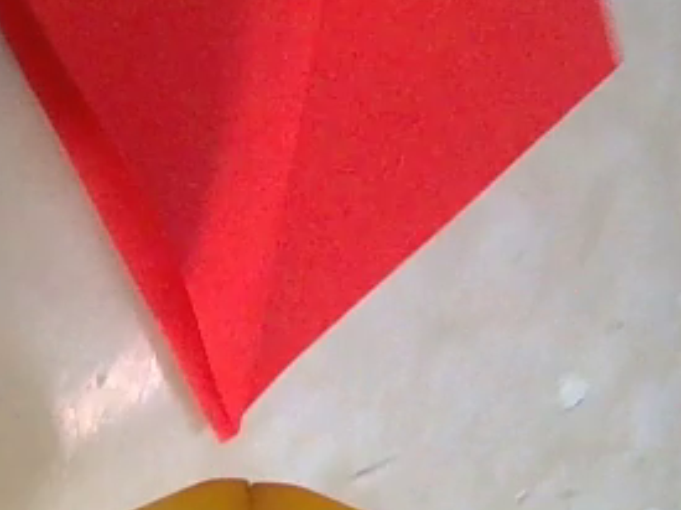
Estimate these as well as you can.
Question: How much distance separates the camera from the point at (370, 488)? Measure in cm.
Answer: 13.9 centimeters

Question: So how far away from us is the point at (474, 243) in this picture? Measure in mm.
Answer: 148 millimeters

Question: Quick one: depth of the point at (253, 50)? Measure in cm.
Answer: 11.5 centimeters

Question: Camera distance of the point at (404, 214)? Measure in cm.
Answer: 13.7 centimeters

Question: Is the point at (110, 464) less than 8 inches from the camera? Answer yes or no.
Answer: yes

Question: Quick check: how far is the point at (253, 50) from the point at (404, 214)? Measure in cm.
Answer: 3.4 centimeters

